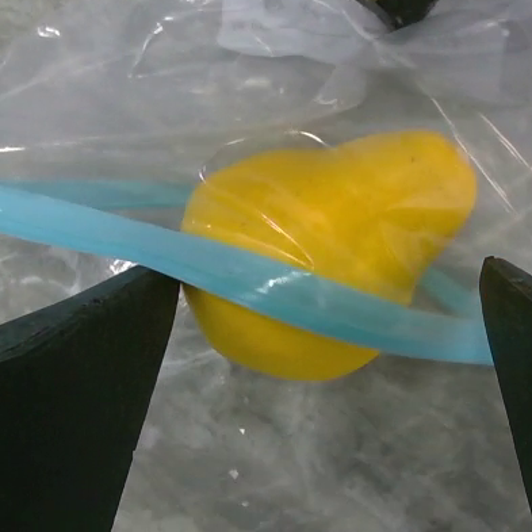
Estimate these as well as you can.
[request] With a tolerance of 0.03 m, is the gripper pointed at the mango?
[reply] Yes
